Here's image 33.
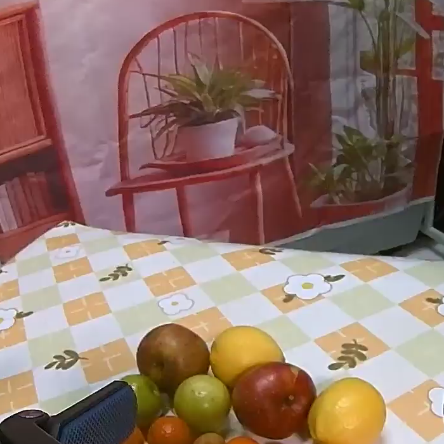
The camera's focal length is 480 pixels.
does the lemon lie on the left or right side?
right
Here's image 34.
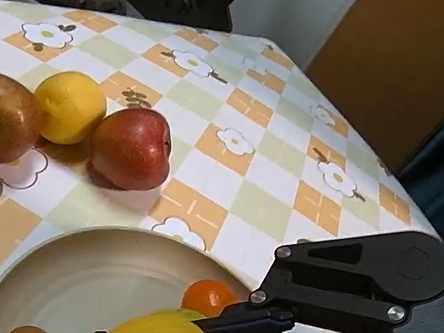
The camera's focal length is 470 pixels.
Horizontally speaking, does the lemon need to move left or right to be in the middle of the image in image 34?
right
